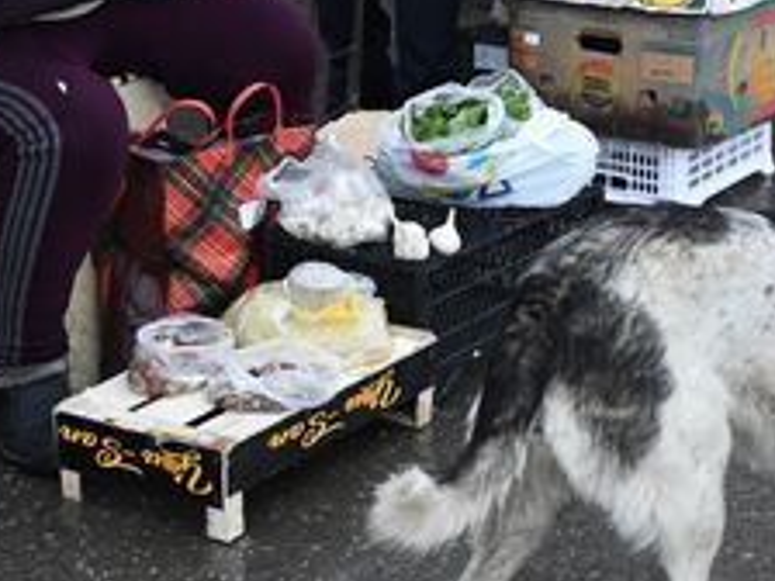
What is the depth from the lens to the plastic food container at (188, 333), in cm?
427.3
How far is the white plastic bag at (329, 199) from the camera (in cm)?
456.2
